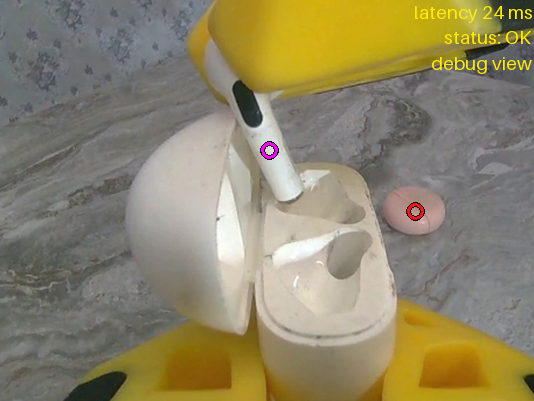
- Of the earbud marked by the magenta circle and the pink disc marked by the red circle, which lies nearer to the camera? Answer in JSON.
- {"result": "earbud"}
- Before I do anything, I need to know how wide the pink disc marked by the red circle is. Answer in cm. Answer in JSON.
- {"result_cm": 4.9}
